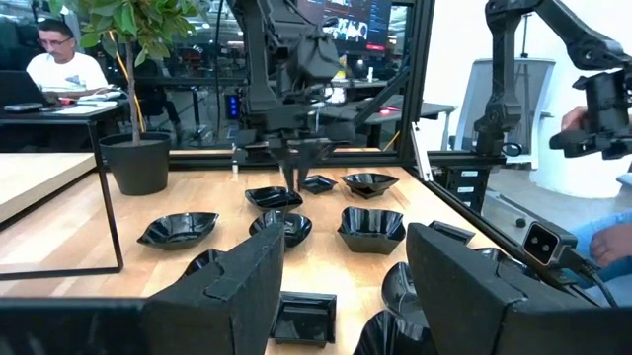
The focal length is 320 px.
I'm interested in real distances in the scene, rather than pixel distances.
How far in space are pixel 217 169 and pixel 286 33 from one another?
38.2 cm

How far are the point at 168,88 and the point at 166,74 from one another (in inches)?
4.93

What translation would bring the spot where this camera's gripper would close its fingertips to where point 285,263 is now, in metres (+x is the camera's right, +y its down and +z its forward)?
(-0.053, 0.088, 0.303)

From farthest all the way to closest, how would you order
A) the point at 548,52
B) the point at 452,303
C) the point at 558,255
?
the point at 548,52
the point at 558,255
the point at 452,303

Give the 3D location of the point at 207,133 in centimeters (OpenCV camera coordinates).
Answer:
(-113.4, -48.7, 326.5)

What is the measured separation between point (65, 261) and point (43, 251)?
0.162ft

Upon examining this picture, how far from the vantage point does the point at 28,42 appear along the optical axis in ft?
7.890

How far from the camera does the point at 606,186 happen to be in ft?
7.590

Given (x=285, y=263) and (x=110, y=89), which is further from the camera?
(x=110, y=89)

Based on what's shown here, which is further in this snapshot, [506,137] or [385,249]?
[506,137]

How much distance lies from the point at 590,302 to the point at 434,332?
0.396 m

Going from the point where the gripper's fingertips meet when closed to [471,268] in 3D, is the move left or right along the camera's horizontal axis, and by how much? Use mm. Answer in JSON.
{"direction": "right", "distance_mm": 25}

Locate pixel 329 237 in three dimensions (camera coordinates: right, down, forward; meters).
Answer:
(0.016, 0.084, 0.481)

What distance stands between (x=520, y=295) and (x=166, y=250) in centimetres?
45.0

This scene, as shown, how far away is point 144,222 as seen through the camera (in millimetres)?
504

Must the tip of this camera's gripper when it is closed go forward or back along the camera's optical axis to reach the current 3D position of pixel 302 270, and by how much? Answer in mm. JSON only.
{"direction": "forward", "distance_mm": 290}

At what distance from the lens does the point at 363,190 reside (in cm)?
62.1

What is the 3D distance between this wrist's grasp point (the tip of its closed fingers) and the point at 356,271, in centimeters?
30.9

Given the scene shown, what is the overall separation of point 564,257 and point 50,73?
251.7cm

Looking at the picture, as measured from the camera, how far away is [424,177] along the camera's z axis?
715 mm

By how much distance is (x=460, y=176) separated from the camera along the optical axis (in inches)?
31.98

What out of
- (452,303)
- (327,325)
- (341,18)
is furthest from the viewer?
(341,18)

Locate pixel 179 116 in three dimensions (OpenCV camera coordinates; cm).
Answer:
(-136.6, -63.0, 311.7)

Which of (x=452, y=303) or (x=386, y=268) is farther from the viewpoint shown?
(x=386, y=268)

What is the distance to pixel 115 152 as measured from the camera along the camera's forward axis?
559mm

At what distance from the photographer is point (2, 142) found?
1.175 m

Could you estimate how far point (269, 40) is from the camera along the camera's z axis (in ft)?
1.634
